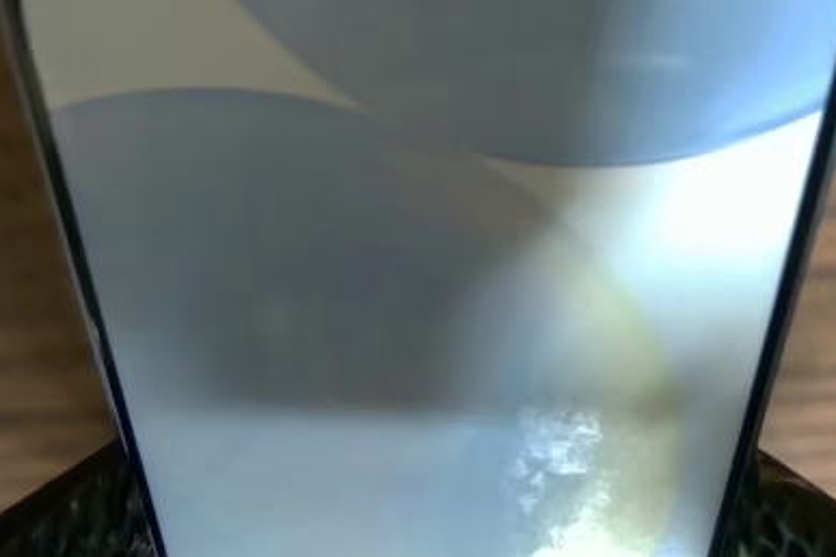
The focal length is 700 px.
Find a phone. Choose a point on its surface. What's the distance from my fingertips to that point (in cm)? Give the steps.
Where the fingertips would meet: at (440, 480), depth ~ 9.5 cm
Phone: at (448, 275), depth ~ 7.1 cm
Ahead = object depth - fingertip depth = 7.1 - 9.5 = -2.4 cm
Right of the fingertips ~ 0.1 cm
Down from the fingertips ~ -2.9 cm
Distance = sqrt(ahead**2 + right**2 + down**2) = sqrt((-2.4)**2 + 0.1**2 + (-2.9)**2) = 3.8 cm
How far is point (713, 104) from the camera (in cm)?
6.2
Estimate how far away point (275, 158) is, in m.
0.066
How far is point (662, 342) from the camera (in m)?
0.074
